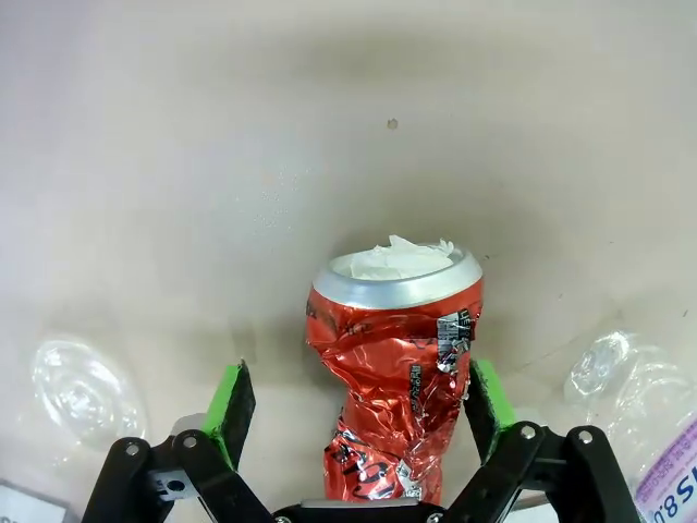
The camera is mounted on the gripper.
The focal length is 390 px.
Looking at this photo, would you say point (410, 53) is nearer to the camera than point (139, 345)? yes
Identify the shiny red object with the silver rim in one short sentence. It is a crumpled drink can.
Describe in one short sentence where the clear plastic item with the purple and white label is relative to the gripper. It is to the right of the gripper, partly cut off by the edge of the photo.
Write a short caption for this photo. Robot gripper around a crushed red can
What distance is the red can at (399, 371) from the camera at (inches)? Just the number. 4.4
